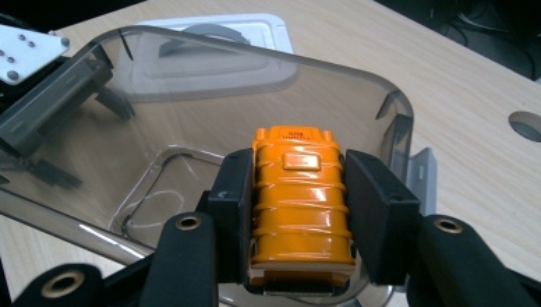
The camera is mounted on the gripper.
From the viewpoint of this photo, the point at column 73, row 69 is two hundred twelve millimetres away.
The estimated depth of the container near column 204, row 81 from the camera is two hundred sixty-one millimetres.
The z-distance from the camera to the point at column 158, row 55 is two hundred fifty-one millimetres.
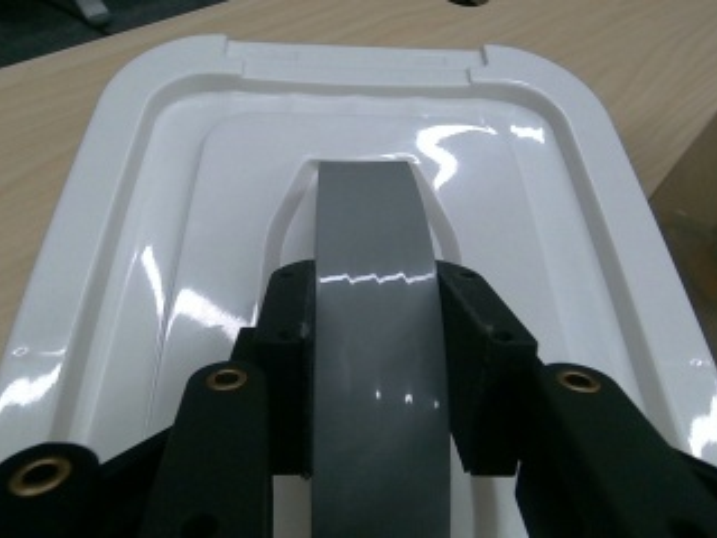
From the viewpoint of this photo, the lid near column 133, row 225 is one hundred thirty millimetres away.
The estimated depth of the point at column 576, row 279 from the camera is one hundred thirty-six millimetres.
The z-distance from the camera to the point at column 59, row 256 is one hundred eleven millimetres.
